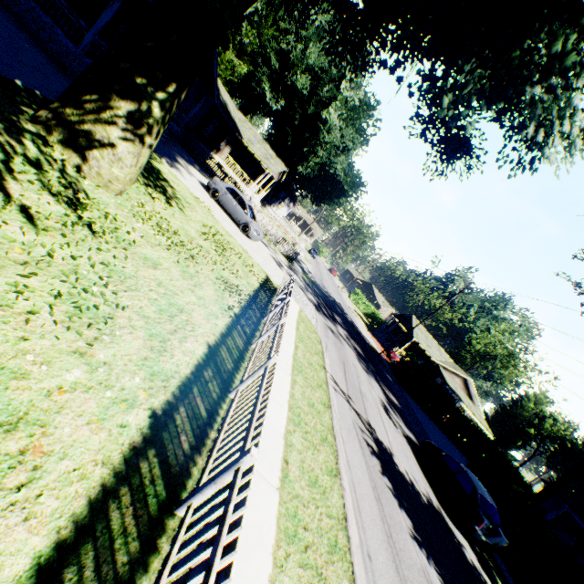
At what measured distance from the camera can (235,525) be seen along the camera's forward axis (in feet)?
8.60

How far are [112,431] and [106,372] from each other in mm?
864

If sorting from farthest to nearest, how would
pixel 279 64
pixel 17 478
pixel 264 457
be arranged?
1. pixel 279 64
2. pixel 264 457
3. pixel 17 478

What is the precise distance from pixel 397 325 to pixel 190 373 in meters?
58.8

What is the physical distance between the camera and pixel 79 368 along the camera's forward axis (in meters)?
3.85

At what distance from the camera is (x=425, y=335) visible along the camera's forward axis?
148 feet

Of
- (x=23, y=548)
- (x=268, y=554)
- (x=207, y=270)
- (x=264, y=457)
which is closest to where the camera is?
(x=23, y=548)

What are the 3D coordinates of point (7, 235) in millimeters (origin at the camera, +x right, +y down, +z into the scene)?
(-4289, -847, 4406)

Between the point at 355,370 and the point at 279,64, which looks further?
the point at 279,64

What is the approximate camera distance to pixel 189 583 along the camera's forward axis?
97.7 inches

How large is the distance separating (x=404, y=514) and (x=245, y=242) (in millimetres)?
14764

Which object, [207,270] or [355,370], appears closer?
[207,270]

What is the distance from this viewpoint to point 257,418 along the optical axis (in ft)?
13.6

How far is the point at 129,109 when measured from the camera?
764 cm

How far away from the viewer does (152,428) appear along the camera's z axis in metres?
4.09

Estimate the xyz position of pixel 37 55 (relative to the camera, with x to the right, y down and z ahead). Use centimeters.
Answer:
(-997, -929, 1145)

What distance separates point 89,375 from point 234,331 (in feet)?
14.6

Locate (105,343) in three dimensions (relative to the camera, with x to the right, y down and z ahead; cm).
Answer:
(-285, 79, 445)

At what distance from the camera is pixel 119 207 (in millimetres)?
7922

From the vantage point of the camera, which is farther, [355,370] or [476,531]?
[355,370]

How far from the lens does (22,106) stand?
7.58 m

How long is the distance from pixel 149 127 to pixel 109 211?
2.68 meters

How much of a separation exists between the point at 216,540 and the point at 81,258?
5071mm
